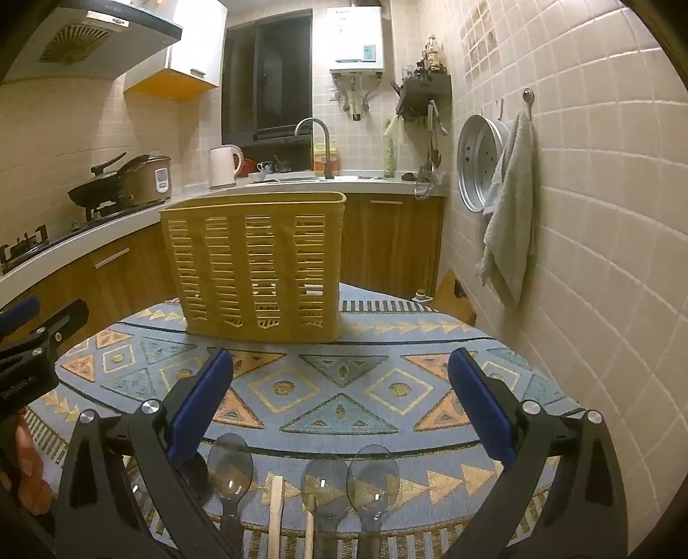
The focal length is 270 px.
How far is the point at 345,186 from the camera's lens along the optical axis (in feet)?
3.675

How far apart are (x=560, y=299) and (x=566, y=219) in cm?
13.6

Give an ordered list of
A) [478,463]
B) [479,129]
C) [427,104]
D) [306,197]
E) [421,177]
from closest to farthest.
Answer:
[478,463] < [306,197] < [479,129] < [427,104] < [421,177]

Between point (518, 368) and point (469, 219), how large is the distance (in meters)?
0.694

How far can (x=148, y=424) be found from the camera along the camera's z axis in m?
0.052

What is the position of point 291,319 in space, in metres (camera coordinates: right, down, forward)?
(-0.052, 0.040, 0.261)

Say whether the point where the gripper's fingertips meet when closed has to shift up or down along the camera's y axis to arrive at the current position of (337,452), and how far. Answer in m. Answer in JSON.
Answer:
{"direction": "down", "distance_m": 0.085}

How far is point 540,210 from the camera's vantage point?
395 millimetres

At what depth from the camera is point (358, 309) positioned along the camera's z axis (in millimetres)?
337

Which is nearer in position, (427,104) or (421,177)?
(427,104)

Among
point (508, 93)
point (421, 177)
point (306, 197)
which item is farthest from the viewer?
point (421, 177)

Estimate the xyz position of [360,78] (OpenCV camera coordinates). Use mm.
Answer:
(110, -1268, 1313)

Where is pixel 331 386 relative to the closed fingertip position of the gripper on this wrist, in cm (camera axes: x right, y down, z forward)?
(-1.1, 5.6, 9.0)

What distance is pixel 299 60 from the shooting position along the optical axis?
1349 millimetres

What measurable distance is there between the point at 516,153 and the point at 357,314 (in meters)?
0.427

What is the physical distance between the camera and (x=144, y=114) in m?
0.975

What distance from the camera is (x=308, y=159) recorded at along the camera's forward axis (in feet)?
5.429

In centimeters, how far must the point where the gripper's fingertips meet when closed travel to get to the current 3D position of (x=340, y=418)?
9.2

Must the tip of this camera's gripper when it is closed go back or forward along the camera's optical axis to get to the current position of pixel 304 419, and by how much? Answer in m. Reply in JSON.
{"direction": "forward", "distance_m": 0.056}

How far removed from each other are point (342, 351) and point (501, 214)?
1.288 feet

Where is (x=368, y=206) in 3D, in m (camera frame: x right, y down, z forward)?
(0.114, -0.328, 1.147)

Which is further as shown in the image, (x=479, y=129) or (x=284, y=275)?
(x=479, y=129)

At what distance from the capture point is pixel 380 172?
5.186 ft

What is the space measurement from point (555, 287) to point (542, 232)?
0.362 ft

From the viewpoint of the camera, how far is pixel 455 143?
2.884ft

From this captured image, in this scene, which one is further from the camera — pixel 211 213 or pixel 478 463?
pixel 211 213

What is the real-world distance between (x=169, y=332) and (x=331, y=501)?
10.28 inches
